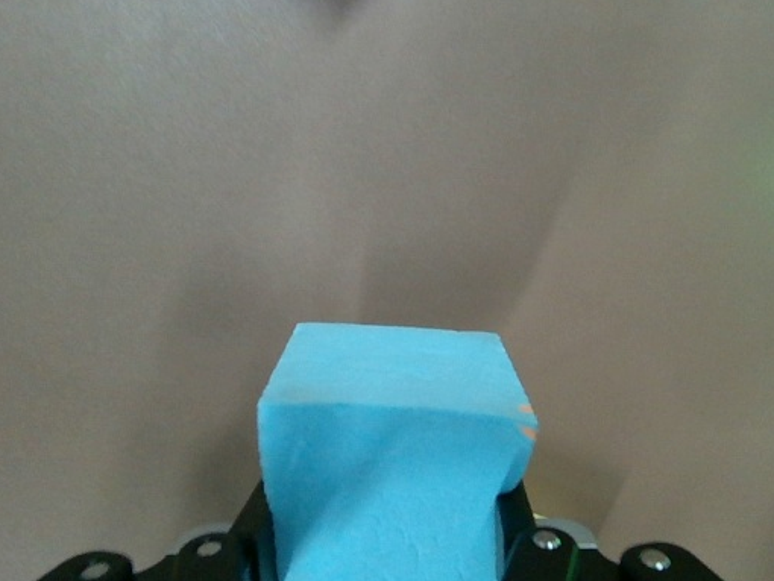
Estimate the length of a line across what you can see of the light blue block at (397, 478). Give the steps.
Physical span ≈ 5.6 cm
Edges: (264, 478), (519, 478)
Span in the image = 519 - 264 = 255 px
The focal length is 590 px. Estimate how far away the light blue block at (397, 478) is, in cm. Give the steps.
Depth = focal length · physical span / span in the image = 590 · 5.6 / 255 = 13.0 cm
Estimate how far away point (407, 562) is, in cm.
13.0
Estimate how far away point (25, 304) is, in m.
0.22
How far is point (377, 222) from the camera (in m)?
0.25
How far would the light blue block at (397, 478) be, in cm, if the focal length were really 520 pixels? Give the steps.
Depth = focal length · physical span / span in the image = 520 · 5.6 / 255 = 11.4 cm
